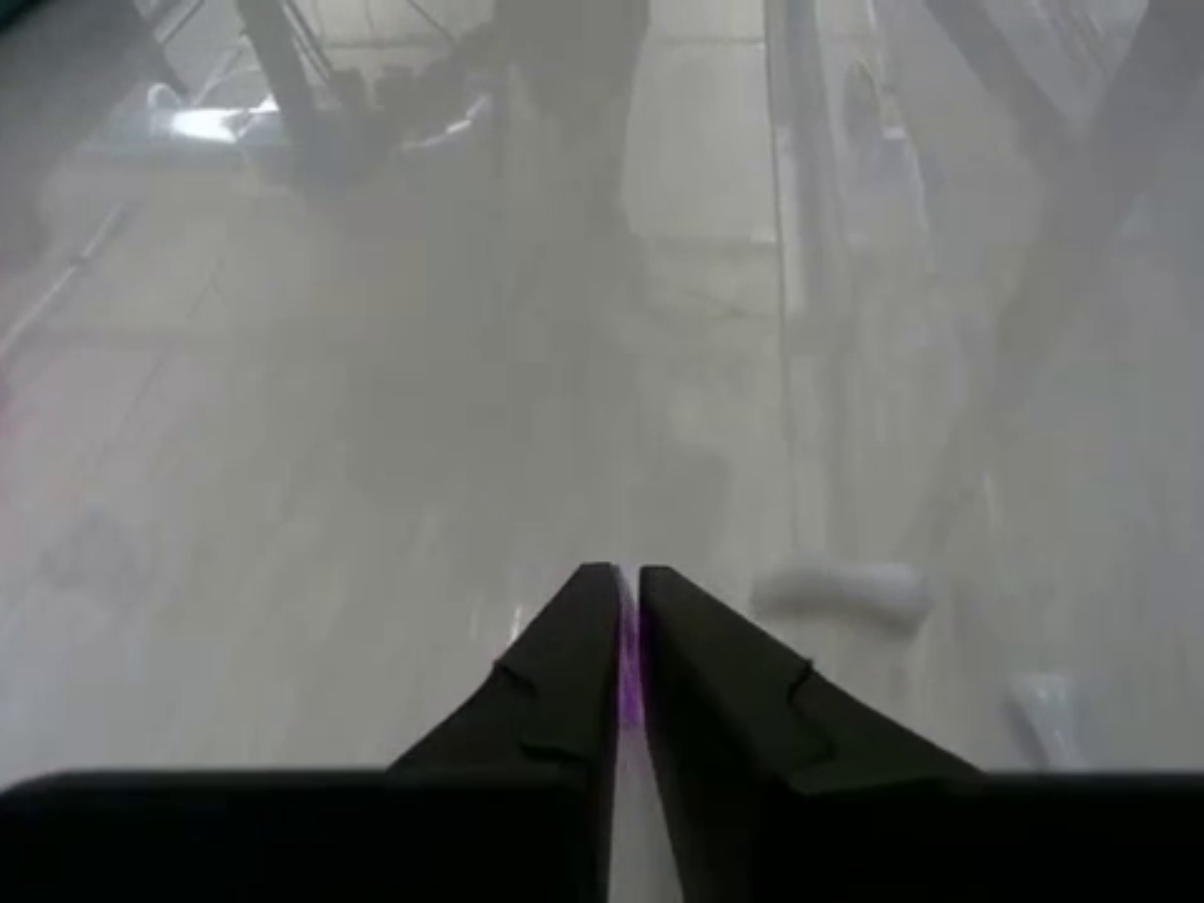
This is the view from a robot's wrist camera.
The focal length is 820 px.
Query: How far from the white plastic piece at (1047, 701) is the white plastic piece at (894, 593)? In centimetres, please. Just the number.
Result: 2.5
